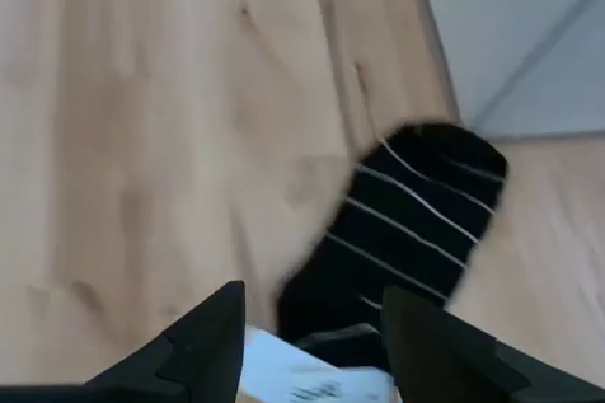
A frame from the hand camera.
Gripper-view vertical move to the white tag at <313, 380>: down
